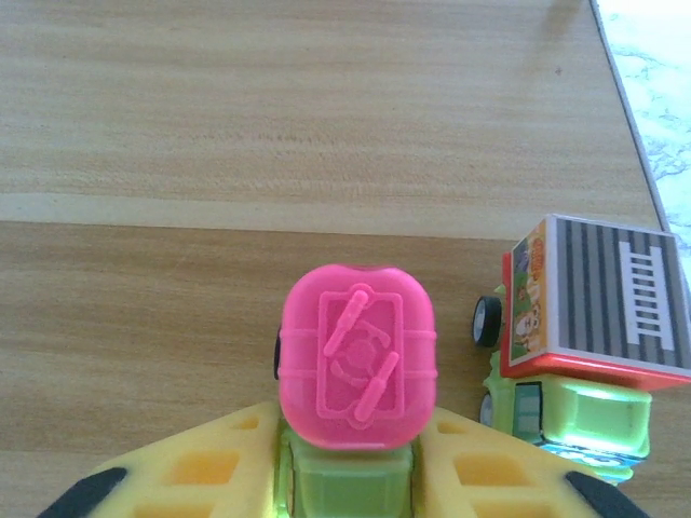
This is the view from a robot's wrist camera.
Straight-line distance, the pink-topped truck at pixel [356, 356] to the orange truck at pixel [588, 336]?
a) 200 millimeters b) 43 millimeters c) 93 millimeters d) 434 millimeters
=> b) 43 millimeters
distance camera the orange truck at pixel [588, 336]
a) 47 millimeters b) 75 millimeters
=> b) 75 millimeters
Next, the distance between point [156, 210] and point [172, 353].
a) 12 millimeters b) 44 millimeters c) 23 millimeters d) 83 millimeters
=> b) 44 millimeters
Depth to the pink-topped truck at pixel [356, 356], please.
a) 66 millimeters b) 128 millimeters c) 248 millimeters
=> a) 66 millimeters
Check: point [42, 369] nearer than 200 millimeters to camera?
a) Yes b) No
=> a) Yes
